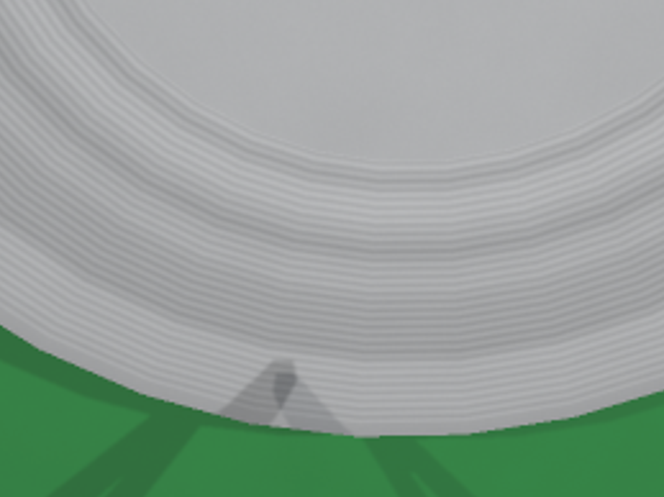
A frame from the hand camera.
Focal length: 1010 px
The point at [529, 441] and the point at [242, 47]: which one is nearer to the camera? Tell me briefly.
It looks like the point at [242, 47] is nearer.
Checking: how far is the point at [529, 441] from the point at [188, 293]? Tell me briefly.
I'd say 0.088 meters.
What distance separates the point at [47, 490] from the camera? Tell me briefly.
The depth is 0.226 meters.
How far does the point at [437, 406] lie from the point of view of this shot? Tell me briefly.
About 0.196 meters from the camera.
